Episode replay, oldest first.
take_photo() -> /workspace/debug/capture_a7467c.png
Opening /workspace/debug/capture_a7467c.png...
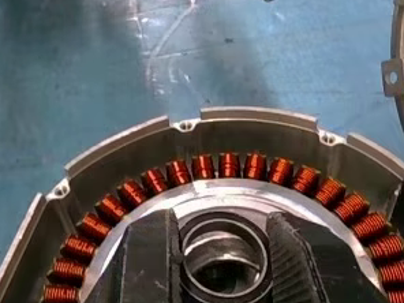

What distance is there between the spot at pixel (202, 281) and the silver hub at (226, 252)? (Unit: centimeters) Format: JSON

{"value_cm": 0.8}

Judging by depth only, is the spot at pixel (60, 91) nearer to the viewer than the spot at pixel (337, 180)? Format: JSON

{"value": false}

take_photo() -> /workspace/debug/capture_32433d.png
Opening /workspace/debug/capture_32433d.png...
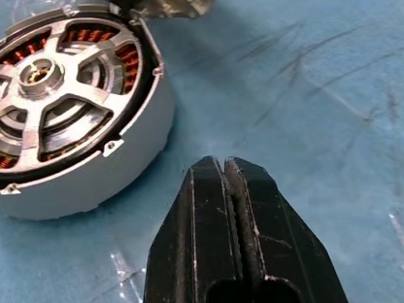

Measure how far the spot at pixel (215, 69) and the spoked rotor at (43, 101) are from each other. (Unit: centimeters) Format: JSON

{"value_cm": 8.0}

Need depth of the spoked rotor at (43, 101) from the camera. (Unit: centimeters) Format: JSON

{"value_cm": 13.8}

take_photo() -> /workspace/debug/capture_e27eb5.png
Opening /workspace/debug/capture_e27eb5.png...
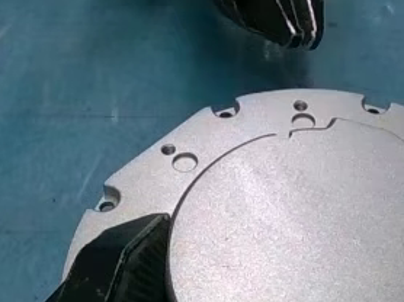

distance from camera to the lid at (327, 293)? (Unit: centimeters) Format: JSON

{"value_cm": 8.6}

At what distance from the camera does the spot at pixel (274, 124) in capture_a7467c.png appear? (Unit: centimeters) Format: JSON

{"value_cm": 12.6}

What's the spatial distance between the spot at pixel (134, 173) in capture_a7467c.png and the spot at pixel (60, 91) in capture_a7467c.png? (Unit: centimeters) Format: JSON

{"value_cm": 8.1}

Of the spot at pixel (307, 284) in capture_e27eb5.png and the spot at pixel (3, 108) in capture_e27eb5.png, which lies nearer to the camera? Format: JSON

{"value": "spot at pixel (307, 284) in capture_e27eb5.png"}

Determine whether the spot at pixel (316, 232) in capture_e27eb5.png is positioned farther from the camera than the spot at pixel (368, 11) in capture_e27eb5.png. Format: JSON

{"value": false}

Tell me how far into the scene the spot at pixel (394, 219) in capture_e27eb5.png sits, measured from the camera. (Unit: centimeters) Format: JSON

{"value_cm": 9.4}

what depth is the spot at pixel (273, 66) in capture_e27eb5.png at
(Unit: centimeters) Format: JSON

{"value_cm": 19.4}

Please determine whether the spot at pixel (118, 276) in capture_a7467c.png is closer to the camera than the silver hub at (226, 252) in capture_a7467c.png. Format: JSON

{"value": true}

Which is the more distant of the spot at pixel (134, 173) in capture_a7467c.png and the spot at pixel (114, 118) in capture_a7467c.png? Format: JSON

{"value": "spot at pixel (114, 118) in capture_a7467c.png"}

